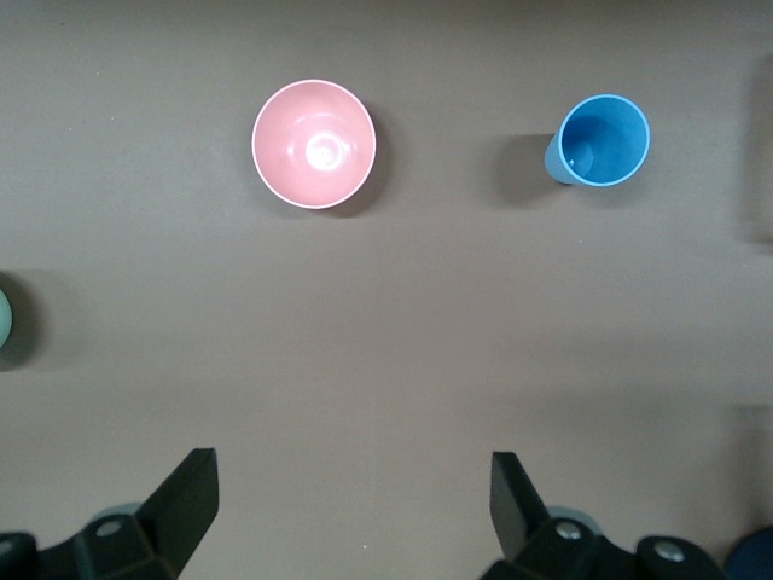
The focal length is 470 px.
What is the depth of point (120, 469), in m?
0.623
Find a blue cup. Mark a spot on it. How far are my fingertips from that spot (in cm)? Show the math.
Where the fingertips would meet: pixel (358, 462), depth ~ 16.4 cm
Blue cup: pixel (600, 140), depth ~ 50.3 cm
Forward = object depth - fingertip depth = 50.3 - 16.4 = 33.9 cm
Right of the fingertips ~ 24.0 cm
Down from the fingertips ~ -22.3 cm
Total distance = sqrt(forward**2 + right**2 + down**2) = sqrt(33.9**2 + 24.0**2 + (-22.3)**2) = 47.1 cm
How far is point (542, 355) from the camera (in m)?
0.562
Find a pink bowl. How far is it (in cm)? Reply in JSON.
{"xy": [312, 143], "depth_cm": 54.0}
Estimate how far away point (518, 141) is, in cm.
53.4
